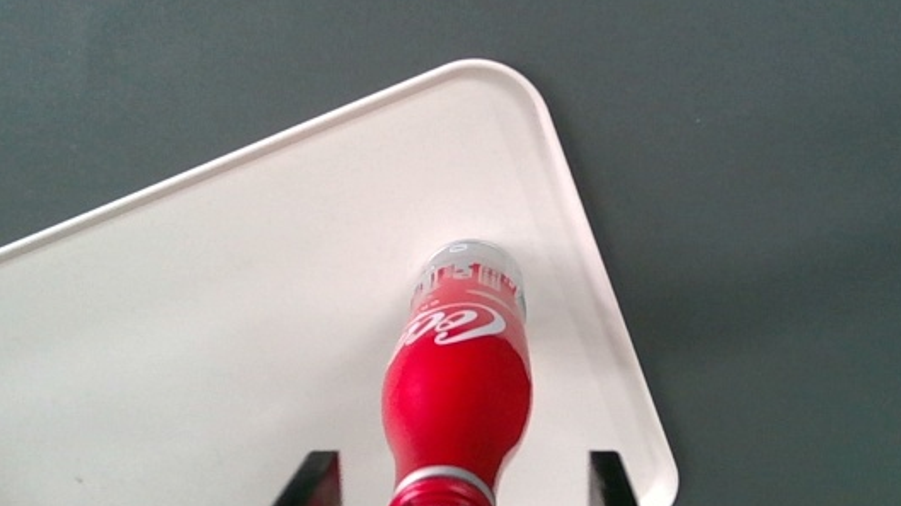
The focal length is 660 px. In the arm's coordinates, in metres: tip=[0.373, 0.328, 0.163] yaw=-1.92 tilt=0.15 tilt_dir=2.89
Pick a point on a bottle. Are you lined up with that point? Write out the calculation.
Bottle: pixel (453, 399)
Spot straight below the gripper: (455, 480)
Gap right in the picture: about -0.001 m
Gap up in the picture: about 0.005 m
Picture right, in the arm's axes = (cos(yaw), sin(yaw)) = (cos(-1.92), sin(-1.92)) = (-0.342, -0.940)
Picture up, in the arm's axes = (-sin(yaw), cos(yaw)) = (0.940, -0.342)
Move = gap right * picture right + gap up * picture up = -0.001 * (-0.342, -0.940) + 0.005 * (0.940, -0.342) = (0.005, -0.001) m
Target = tip + move = (0.373, 0.328) + (0.005, -0.001) = (0.378, 0.327) m
Length of the move = sqrt(0.005^2 + (-0.001)^2) = 0.005 m
Lined up (within 0.02 m)? 0.005 < 0.02, so yes
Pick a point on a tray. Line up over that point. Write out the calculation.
Tray: pixel (201, 338)
Spot straight below the gripper: (455, 480)
Gap right in the picture: about -0.139 m
Gap up in the picture: about -0.036 m (measured parallel to the ground, though from here the point appears above the landing spot)
Picture right, in the arm's axes = (cos(yaw), sin(yaw)) = (cos(-1.92), sin(-1.92)) = (-0.342, -0.940)
Picture up, in the arm's axes = (-sin(yaw), cos(yaw)) = (0.940, -0.342)
Move = gap right * picture right + gap up * picture up = -0.139 * (-0.342, -0.940) + (-0.036) * (0.940, -0.342) = (0.014, 0.143) m
Target = tip + move = (0.373, 0.328) + (0.014, 0.143) = (0.387, 0.471) m
Length of the move = sqrt(0.014^2 + 0.143^2) = 0.144 m
Already lined up (within 0.02 m)? 0.144 >= 0.02, so no
